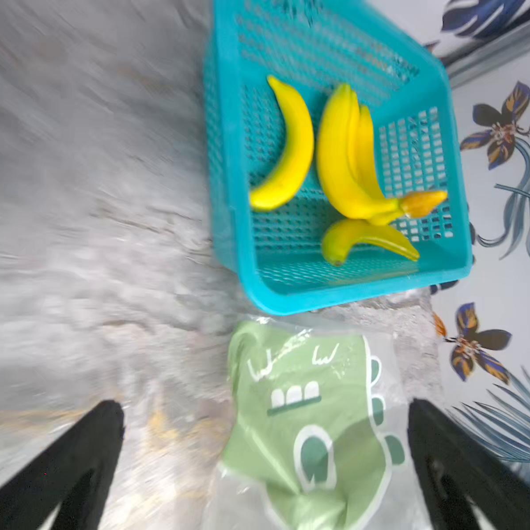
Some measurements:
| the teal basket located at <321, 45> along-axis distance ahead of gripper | 11.9 inches |
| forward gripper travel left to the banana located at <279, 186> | 9.0 inches |
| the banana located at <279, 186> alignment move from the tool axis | right: 0.5 inches, up: 0.3 inches |
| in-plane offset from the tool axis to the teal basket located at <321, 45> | right: 2.3 inches, up: 5.0 inches |
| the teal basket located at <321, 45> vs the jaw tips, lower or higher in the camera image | higher |
